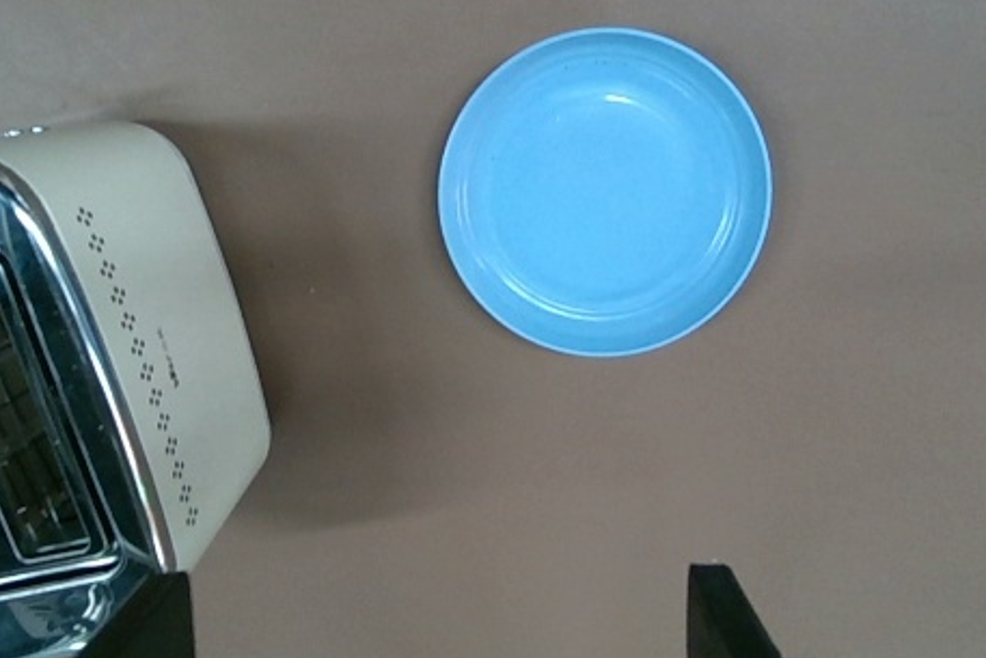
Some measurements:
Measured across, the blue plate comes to 7.8 in.
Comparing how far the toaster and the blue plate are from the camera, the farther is the blue plate.
